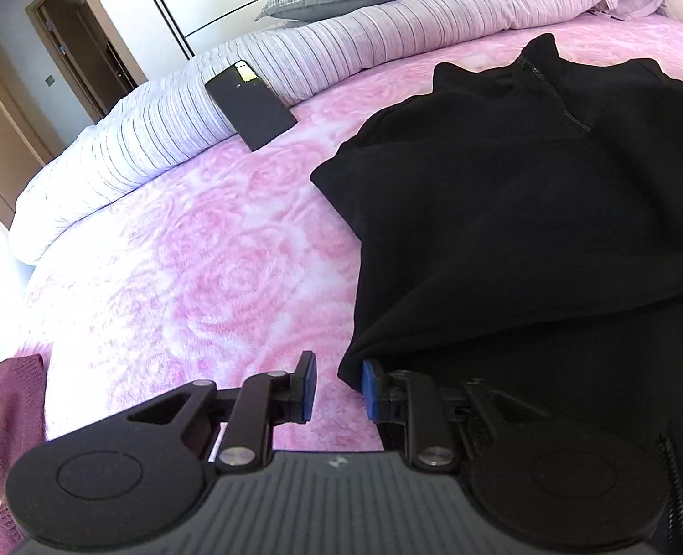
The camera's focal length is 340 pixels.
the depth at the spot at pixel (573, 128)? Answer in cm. 22.8 centimetres
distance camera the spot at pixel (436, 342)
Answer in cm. 15.3 centimetres
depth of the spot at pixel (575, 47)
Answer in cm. 34.8 centimetres
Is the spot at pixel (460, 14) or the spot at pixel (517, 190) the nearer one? the spot at pixel (517, 190)
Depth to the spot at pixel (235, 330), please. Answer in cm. 22.9 centimetres
